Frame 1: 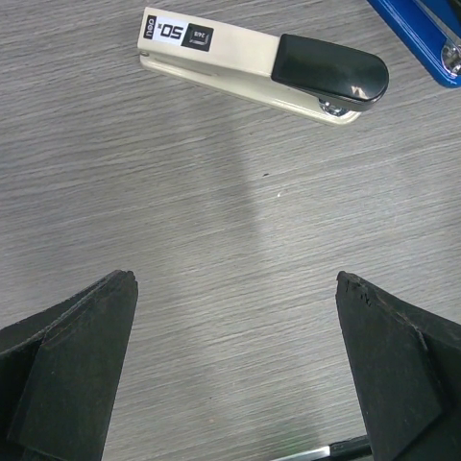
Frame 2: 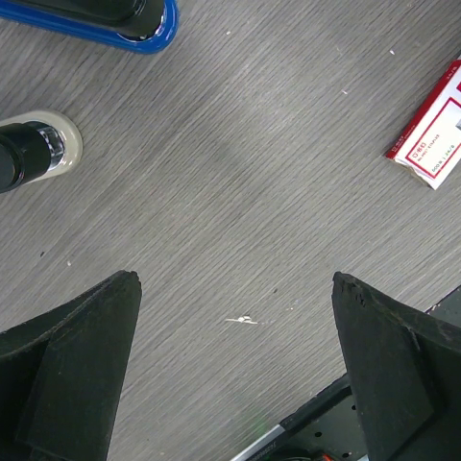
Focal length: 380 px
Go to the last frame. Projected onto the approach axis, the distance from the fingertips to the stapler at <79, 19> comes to 8 cm.
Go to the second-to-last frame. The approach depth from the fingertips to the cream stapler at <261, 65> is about 12 cm.
